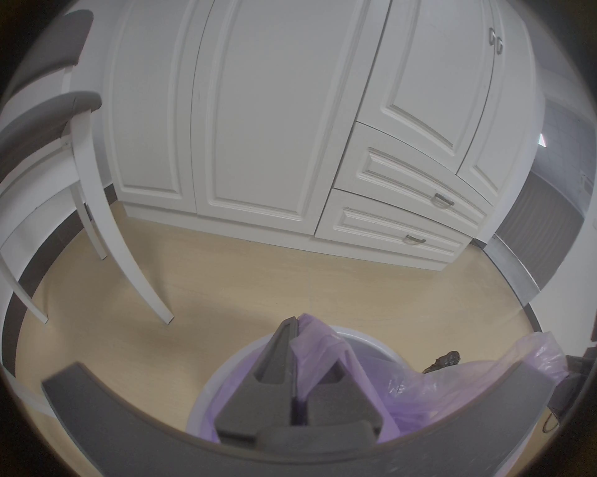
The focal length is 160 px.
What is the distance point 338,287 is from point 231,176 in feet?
1.530

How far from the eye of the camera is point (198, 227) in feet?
1.743

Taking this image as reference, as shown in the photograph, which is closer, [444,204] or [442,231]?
[444,204]

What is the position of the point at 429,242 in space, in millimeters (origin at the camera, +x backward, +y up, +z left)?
(-559, -16, -552)

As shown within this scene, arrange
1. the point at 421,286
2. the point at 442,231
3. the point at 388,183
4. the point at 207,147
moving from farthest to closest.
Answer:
the point at 421,286, the point at 442,231, the point at 388,183, the point at 207,147

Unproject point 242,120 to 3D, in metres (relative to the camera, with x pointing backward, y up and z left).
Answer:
(-0.318, 0.280, 0.132)

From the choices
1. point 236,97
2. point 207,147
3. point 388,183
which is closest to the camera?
point 236,97

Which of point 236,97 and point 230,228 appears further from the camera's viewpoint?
point 230,228

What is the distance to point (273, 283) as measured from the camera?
462 millimetres

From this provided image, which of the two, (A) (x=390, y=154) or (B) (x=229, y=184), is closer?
(A) (x=390, y=154)

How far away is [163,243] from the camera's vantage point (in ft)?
1.489

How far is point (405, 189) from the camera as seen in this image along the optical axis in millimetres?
419

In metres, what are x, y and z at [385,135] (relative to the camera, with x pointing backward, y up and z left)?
(-0.331, 0.259, -0.219)

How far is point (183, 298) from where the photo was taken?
1.149ft

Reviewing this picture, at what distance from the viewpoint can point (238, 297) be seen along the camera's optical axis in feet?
1.318

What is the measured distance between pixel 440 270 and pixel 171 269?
122.2cm

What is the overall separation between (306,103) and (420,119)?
0.302 metres

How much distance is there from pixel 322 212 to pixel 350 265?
24.7 cm

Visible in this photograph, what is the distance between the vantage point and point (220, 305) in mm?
370

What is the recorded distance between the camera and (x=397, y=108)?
11.29 inches

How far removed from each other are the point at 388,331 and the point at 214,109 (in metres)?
0.765

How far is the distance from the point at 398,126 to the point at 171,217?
776mm

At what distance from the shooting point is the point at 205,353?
273mm
